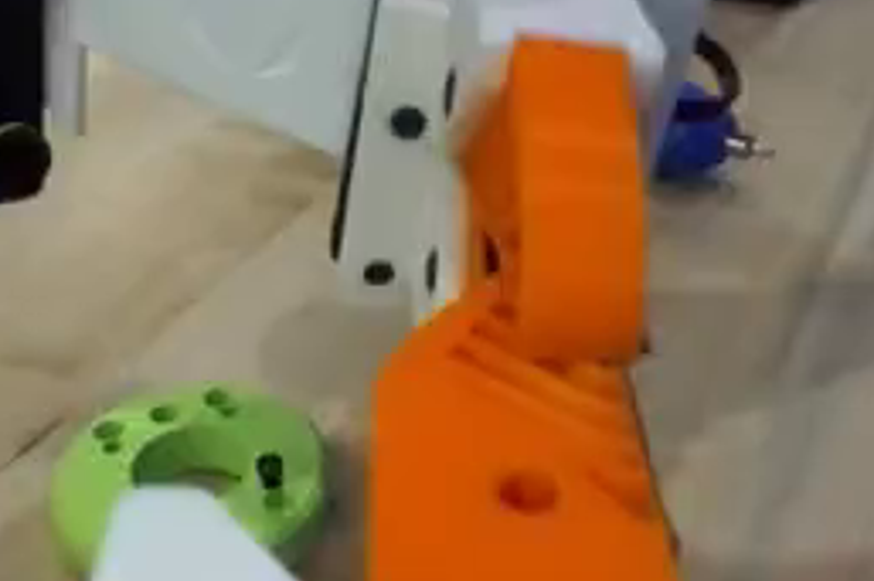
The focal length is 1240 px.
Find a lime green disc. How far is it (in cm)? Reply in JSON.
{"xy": [215, 439], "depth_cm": 41.5}
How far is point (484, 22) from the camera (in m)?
0.205
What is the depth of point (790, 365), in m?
0.476
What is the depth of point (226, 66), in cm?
29.8
